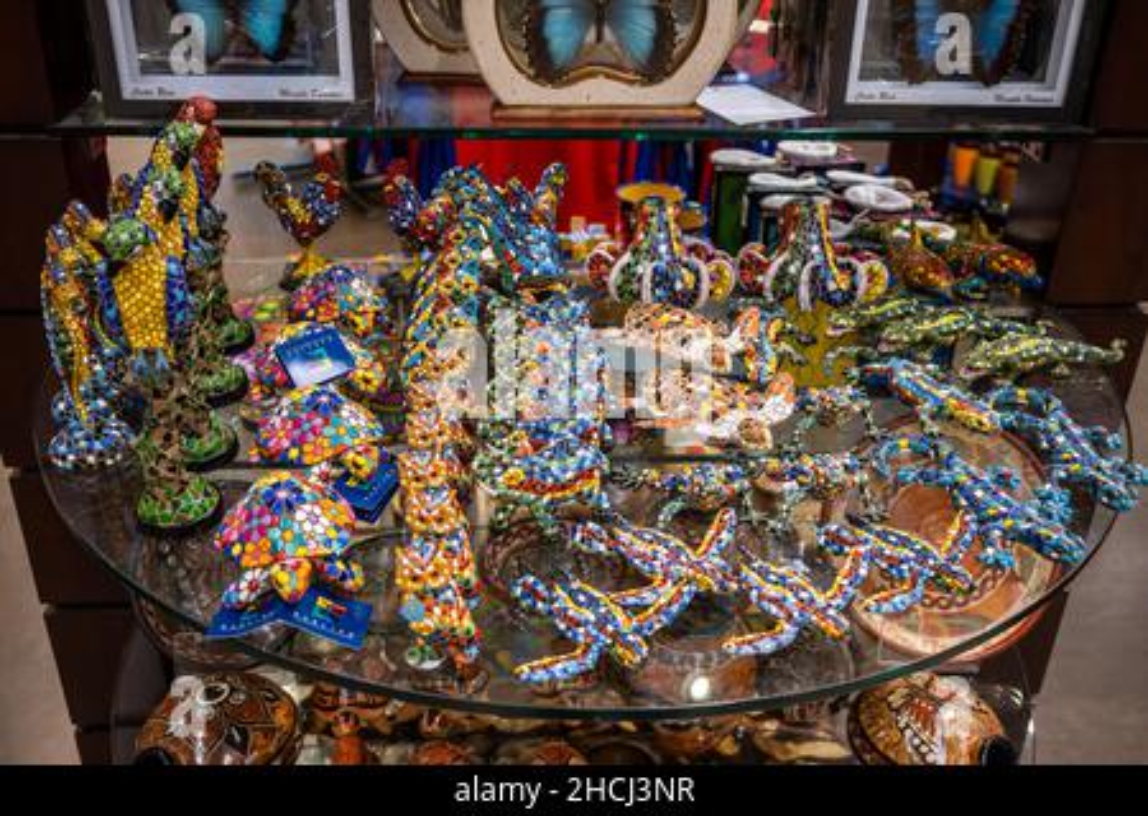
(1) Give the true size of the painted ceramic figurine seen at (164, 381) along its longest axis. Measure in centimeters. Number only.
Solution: 20.6
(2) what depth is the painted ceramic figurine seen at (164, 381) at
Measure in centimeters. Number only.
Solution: 100.1
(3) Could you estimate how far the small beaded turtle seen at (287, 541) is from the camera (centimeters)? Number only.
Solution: 91.5
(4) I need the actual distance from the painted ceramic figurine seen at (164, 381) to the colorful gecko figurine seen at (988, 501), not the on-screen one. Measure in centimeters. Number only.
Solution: 55.4
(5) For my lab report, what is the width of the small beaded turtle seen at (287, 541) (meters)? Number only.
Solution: 0.076
